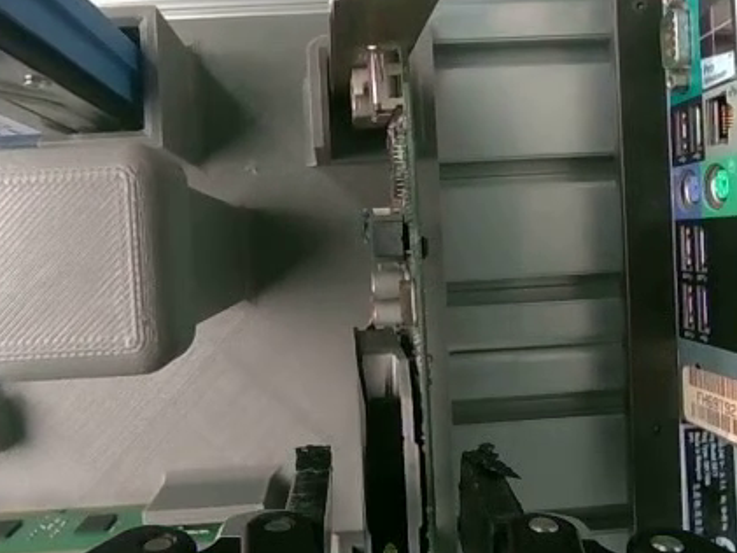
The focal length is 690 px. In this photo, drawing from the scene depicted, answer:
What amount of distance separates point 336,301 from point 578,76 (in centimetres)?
11.1

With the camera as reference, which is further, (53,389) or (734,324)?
(53,389)

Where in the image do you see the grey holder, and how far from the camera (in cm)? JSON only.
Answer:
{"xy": [160, 294], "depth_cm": 8.4}

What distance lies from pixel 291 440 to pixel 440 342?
0.191 feet

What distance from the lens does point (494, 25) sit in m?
0.228

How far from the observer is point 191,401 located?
224 mm

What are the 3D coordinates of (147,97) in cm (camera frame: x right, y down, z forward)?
(-5.9, -4.8, 18.2)

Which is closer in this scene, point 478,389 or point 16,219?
point 16,219

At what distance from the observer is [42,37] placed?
0.126 m

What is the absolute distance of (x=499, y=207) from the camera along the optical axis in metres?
0.230

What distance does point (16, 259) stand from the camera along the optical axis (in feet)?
0.268

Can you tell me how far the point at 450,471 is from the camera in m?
0.229

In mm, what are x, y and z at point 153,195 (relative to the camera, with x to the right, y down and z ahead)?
(-26, -10, 84)

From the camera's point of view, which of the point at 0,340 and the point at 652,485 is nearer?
the point at 0,340

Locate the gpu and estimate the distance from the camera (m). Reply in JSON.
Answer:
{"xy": [393, 357], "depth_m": 0.152}

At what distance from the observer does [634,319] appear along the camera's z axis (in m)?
0.217

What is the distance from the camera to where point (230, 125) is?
22.1 cm

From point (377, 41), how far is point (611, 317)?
140 millimetres

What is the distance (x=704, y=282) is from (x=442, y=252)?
0.260ft
